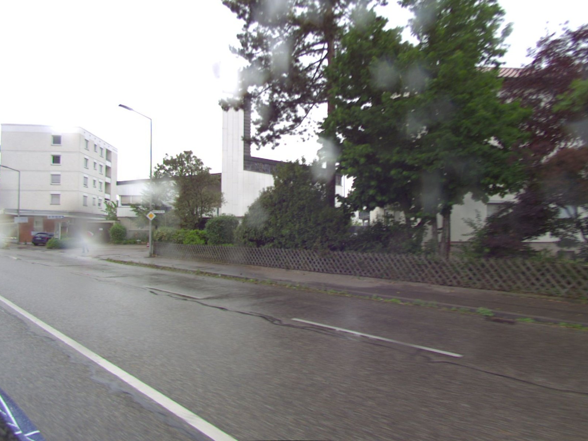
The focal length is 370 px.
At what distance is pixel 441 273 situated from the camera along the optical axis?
10.1 metres

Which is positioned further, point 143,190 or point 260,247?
point 143,190

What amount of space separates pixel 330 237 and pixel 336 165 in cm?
254

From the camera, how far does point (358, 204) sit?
1428 cm

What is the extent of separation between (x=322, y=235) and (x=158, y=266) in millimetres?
8466

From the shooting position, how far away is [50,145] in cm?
5257

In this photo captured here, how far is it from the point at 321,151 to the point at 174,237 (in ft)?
42.9

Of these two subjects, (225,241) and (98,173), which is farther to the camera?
(98,173)

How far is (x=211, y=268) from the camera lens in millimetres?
15030

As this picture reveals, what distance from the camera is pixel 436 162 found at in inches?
392

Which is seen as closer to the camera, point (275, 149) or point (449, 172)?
point (449, 172)

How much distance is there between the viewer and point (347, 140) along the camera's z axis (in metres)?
10.3

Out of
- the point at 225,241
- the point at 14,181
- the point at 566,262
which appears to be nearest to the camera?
the point at 566,262

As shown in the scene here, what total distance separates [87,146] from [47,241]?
2580 centimetres

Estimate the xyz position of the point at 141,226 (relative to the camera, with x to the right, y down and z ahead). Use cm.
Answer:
(-1690, 69, 4063)

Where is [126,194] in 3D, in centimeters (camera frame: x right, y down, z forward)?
(-2007, -305, 4379)

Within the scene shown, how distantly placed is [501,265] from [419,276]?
2.16 metres

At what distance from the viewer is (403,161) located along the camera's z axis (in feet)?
36.6

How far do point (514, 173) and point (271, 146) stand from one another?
30.4ft

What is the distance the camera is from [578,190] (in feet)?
27.4

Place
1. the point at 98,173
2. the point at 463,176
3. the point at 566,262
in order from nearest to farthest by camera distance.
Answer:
the point at 566,262 < the point at 463,176 < the point at 98,173

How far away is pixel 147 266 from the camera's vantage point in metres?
17.5

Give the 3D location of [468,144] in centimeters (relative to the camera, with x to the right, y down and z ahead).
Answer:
(455, -192, 958)
